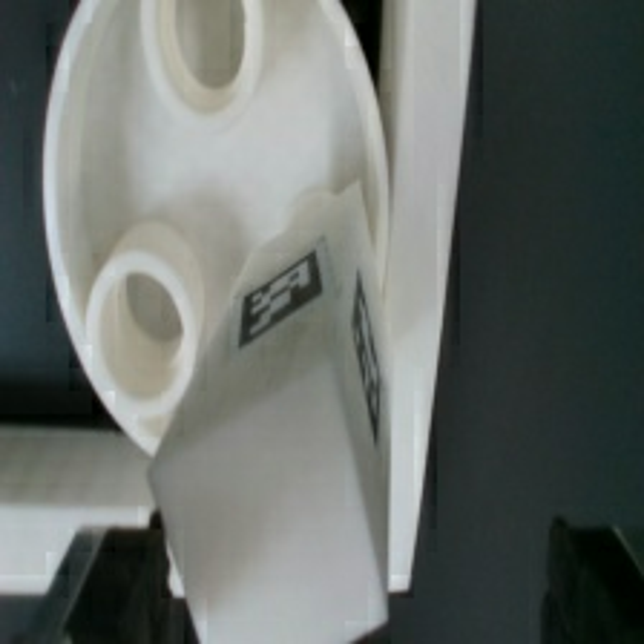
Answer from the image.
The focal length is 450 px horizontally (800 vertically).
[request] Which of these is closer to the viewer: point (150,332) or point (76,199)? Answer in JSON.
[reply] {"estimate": "point (76,199)"}
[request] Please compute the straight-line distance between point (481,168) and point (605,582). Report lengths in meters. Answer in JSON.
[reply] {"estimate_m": 0.121}
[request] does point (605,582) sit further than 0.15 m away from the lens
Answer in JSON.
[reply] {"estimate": false}
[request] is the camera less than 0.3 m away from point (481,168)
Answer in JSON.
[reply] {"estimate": true}
